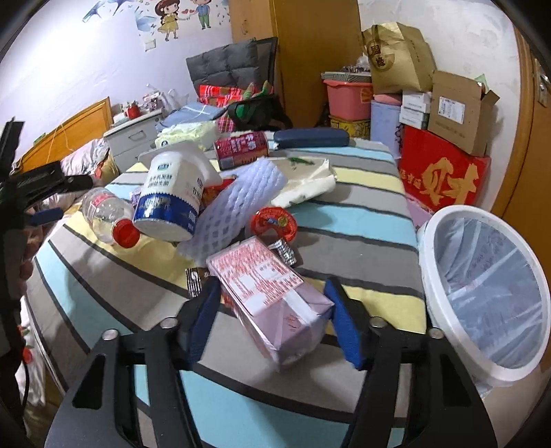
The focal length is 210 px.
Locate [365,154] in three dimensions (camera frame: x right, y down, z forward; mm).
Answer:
(169, -131, 335)

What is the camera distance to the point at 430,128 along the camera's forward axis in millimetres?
576

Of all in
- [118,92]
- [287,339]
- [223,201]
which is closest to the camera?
[287,339]

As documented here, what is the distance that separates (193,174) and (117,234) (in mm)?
113

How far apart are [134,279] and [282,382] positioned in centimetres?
16.5

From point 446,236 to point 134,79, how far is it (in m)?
1.85

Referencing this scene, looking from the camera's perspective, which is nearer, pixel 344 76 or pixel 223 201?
pixel 223 201

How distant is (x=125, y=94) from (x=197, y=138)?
139.9 cm

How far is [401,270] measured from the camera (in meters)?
0.15

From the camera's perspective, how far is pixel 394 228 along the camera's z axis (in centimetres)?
19.3

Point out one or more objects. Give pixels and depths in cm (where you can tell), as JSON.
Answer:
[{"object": "bin", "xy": [482, 293]}, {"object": "pink carton", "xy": [272, 303], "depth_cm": 9.6}]

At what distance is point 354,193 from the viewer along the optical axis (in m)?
0.25

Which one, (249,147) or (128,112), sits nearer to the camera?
(249,147)

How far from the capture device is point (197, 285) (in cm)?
16.0

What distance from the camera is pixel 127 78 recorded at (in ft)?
3.27

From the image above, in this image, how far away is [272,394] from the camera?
99mm

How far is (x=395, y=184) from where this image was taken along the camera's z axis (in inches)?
10.10

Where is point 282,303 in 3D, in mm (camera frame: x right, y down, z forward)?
(6, 35, 96)
